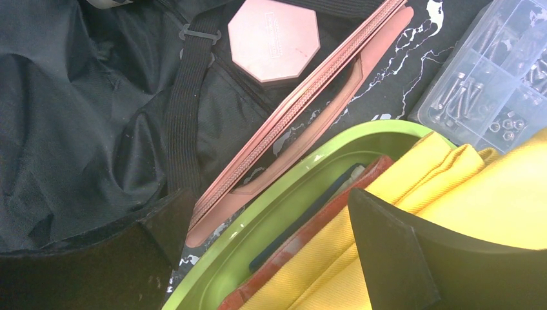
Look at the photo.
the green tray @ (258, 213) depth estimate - 185 millimeters
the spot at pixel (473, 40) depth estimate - 232 millimeters
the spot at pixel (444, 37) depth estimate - 258 millimeters
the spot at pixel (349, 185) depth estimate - 222 millimeters
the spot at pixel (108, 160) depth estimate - 251 millimeters
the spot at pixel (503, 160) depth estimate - 149 millimeters
